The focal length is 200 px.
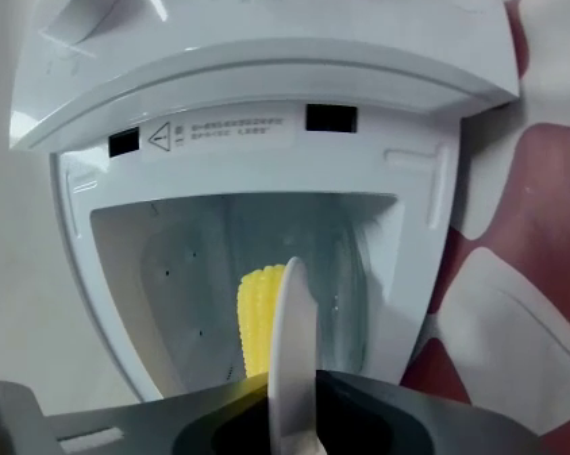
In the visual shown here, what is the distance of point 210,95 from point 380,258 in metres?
0.12

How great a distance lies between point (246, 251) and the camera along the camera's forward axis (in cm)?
35.5

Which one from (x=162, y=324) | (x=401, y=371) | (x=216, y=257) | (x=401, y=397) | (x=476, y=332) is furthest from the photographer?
(x=216, y=257)

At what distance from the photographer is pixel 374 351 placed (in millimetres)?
116

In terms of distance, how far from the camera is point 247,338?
0.12 m

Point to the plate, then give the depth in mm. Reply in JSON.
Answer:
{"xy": [288, 351], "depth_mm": 83}

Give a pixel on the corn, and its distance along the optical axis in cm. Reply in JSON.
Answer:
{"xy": [257, 316], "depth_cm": 12.0}

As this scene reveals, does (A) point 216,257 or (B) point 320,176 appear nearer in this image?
(B) point 320,176

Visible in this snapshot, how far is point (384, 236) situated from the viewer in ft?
0.38

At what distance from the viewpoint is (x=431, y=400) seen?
0.05 metres

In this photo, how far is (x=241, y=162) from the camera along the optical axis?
0.09 metres

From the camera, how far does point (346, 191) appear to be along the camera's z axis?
9.2 centimetres

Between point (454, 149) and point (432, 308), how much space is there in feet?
0.34

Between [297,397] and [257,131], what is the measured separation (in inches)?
4.82

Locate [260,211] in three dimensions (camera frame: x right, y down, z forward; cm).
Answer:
(-4.0, -2.6, 33.4)

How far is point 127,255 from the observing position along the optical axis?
5.10 inches

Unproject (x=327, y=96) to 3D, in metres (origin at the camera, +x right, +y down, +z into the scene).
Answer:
(0.015, -0.052, 0.075)

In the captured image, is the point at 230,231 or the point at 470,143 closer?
the point at 470,143

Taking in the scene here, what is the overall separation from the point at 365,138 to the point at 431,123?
34 mm

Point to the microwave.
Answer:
(269, 68)
